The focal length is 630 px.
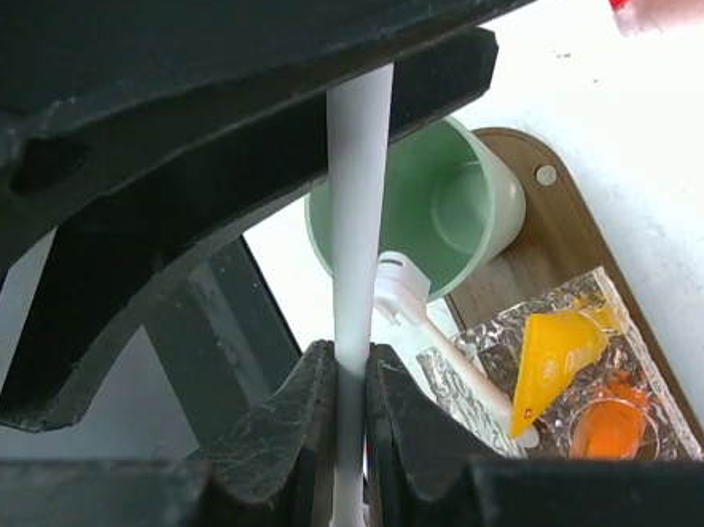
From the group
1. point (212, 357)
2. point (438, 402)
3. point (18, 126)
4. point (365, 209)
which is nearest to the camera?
point (18, 126)

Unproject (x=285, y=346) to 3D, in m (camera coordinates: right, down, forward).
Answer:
(-0.051, 0.065, 0.489)

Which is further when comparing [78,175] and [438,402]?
[438,402]

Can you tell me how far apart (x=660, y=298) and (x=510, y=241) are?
9.4cm

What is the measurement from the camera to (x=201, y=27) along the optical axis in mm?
81

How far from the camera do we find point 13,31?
7.9 centimetres

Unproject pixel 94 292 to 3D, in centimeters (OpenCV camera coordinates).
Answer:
(-4.8, 0.5, 11.8)

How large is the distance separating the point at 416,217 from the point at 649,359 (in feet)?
0.499

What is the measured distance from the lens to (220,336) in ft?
1.698

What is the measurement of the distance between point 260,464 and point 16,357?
67mm

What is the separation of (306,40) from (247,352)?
17.56 inches

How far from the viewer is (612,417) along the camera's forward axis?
0.275 metres

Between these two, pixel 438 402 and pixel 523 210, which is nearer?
pixel 438 402

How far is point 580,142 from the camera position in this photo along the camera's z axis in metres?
0.375

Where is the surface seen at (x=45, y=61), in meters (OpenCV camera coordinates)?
(-0.038, -0.025, 0.078)

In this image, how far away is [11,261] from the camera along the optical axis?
0.077 meters

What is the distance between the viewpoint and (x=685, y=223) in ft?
1.152

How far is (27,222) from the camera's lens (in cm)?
7.4

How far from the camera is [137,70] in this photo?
79mm

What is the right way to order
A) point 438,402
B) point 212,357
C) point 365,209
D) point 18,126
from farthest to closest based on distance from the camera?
point 212,357 > point 438,402 > point 365,209 > point 18,126

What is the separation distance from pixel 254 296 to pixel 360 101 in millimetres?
406

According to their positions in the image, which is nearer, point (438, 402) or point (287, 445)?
point (287, 445)

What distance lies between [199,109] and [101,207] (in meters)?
0.053
